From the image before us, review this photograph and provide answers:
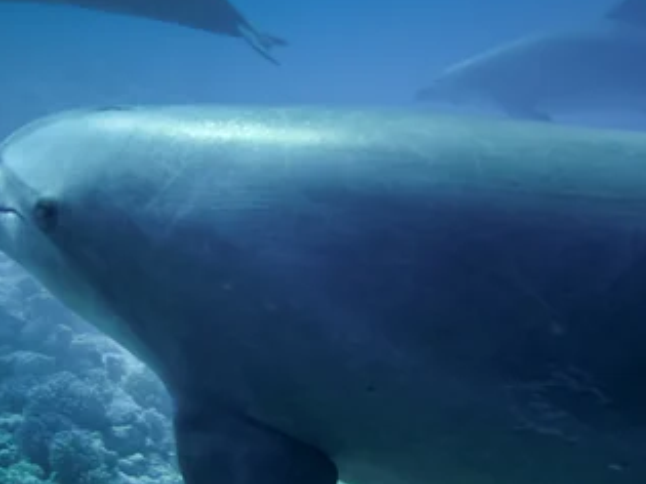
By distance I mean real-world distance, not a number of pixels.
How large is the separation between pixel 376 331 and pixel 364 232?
0.32m

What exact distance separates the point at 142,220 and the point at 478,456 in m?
1.42

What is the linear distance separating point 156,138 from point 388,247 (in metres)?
1.10

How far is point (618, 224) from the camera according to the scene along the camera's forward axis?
7.30 ft

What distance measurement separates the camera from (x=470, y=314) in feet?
7.19

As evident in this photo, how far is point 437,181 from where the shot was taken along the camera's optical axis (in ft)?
7.84

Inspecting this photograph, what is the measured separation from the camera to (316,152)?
8.39ft

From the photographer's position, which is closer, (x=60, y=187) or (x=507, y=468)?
(x=507, y=468)

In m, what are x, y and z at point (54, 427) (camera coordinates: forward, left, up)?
(7.60, 3.02, -2.09)

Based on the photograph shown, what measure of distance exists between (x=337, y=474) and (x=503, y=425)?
0.63 meters

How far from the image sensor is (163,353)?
262cm

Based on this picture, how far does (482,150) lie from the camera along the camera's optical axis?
2.49 meters

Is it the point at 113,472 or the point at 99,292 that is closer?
the point at 99,292

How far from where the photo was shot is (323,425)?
2374 mm

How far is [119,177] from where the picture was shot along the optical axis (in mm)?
2712

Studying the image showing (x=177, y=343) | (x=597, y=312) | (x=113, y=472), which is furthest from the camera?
(x=113, y=472)

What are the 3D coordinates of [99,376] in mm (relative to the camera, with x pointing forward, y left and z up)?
(10384, 3407, -2052)

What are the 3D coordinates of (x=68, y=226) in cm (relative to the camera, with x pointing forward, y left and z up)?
(275, 103, 6)

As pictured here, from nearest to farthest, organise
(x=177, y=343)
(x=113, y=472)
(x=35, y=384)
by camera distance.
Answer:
(x=177, y=343) → (x=113, y=472) → (x=35, y=384)

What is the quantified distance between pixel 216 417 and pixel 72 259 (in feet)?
3.00

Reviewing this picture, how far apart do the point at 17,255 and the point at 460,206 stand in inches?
79.7

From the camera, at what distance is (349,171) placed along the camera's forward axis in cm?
248

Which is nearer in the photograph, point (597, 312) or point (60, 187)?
point (597, 312)
